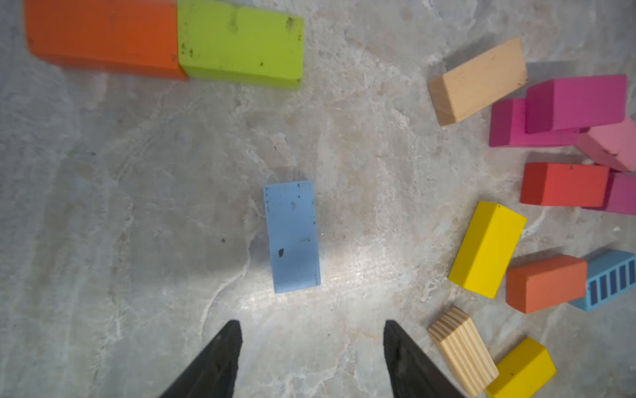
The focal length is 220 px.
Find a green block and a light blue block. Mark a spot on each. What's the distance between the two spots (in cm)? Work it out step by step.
Green block: at (240, 45), depth: about 11.2 cm
Light blue block: at (292, 237), depth: about 12.8 cm
Difference in the image plane: about 9.6 cm
Depth difference = 12.8 - 11.2 = 1.6 cm
Distance = sqrt(difference in the image plane^2 + depth difference^2) = sqrt(9.6^2 + 1.6^2) = 9.7 cm
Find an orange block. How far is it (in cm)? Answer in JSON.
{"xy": [103, 33], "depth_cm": 10.2}
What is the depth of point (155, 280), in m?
0.132
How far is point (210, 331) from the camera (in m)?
0.141
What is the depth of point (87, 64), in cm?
10.8
